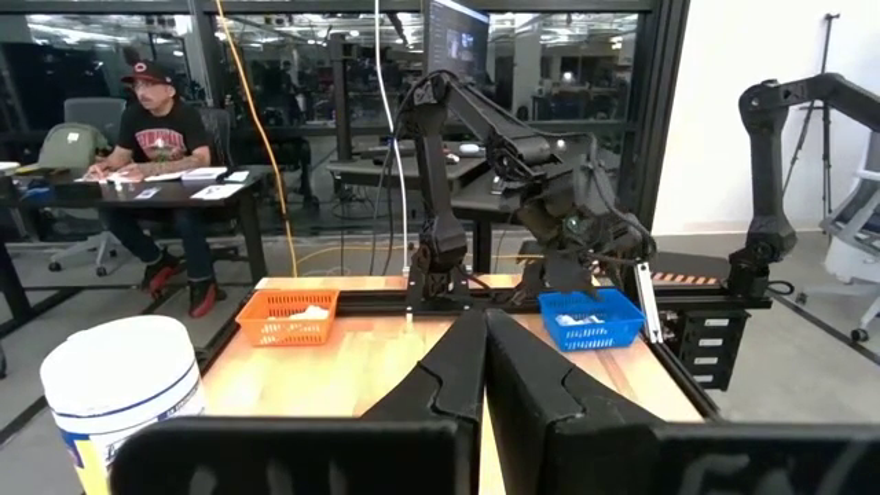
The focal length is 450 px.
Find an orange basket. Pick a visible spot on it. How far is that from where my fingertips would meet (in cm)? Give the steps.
Where the fingertips would meet: at (485, 329), depth ≈ 11.0 cm
Orange basket: at (264, 321), depth ≈ 74.2 cm
Ahead = object depth − fingertip depth = 74.2 − 11.0 = 63.2 cm
Right of the fingertips ≈ -30.9 cm
Down from the fingertips ≈ 9.6 cm
Total distance = √(ahead² + right² + down²) = √(63.2² + (-30.9)² + 9.6²) = 71.0 cm
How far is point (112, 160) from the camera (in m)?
2.26
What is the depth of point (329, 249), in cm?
311.6
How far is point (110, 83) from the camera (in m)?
3.12
